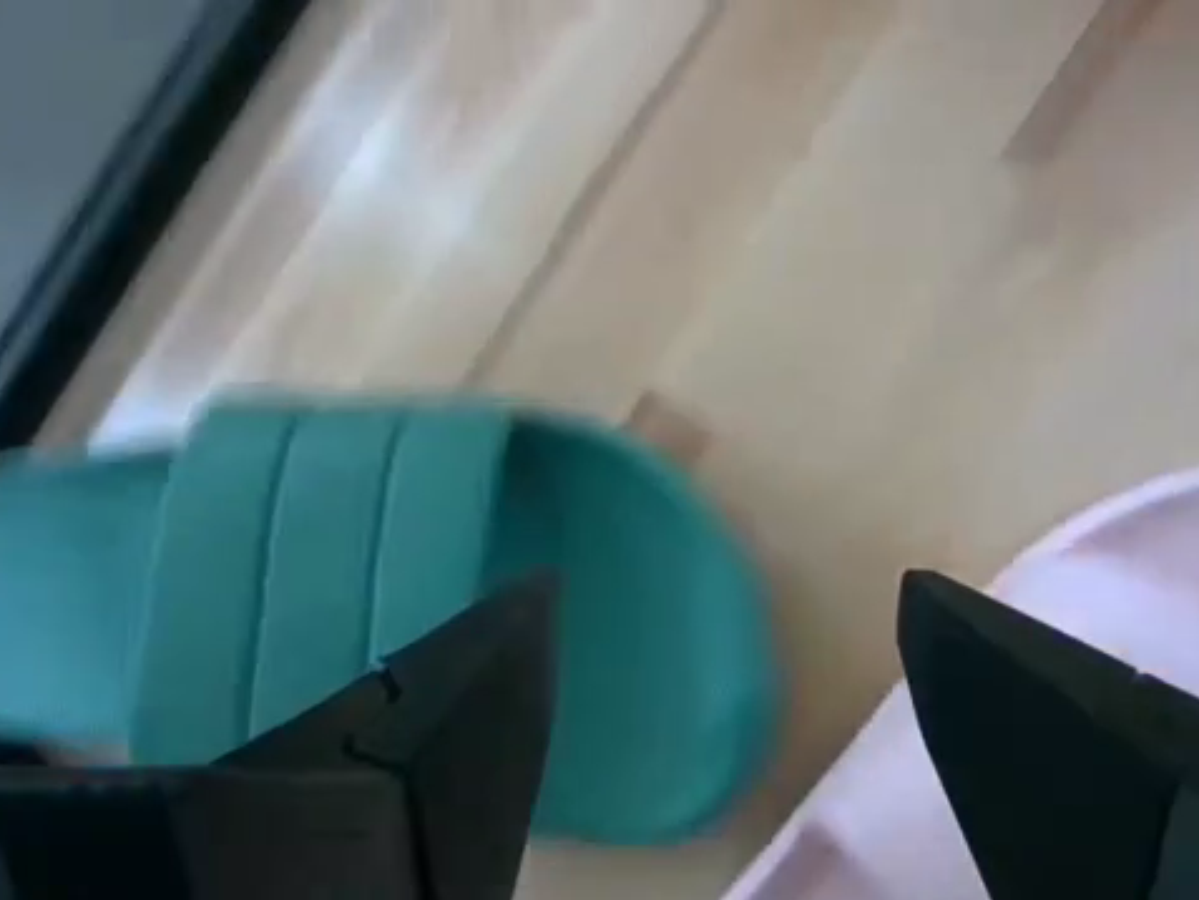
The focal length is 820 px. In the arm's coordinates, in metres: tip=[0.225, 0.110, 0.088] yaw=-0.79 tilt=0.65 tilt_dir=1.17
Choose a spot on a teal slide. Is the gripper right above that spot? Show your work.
Teal slide: at (325, 604)
Spot straight below the gripper: (809, 630)
Gap right in the image ≈ -0.092 m
Gap up in the image ≈ 0.004 m
Image right, in the arm's axes = (cos(yaw), sin(yaw)) = (cos(-0.79), sin(-0.79)) = (0.704, -0.710)
Image up, in the arm's axes = (-sin(yaw), cos(yaw)) = (0.710, 0.704)
Move = gap right × image right + gap up × image up = -0.092 × (0.704, -0.710) + 0.004 × (0.710, 0.704) = (-0.062, 0.068) m
Target = tip + move = (0.225, 0.110) + (-0.062, 0.068) = (0.163, 0.178) m
Length of the move = √((-0.062)² + 0.068²) = 0.092 m
Lined up (within 0.02 m)? 0.092 ≥ 0.02, so no
